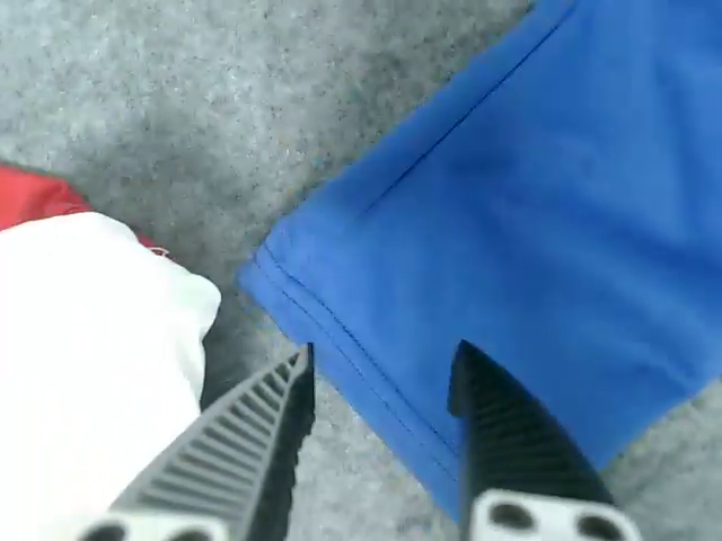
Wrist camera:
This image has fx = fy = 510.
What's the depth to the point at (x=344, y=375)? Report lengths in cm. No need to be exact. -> 21 cm
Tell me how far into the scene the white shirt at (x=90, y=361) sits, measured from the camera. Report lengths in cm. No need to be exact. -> 20 cm
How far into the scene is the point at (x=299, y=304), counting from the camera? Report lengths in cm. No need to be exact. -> 22 cm
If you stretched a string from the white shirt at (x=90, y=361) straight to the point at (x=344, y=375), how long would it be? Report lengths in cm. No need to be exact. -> 10 cm
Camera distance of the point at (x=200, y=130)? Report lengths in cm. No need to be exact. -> 23 cm
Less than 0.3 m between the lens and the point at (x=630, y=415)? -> yep
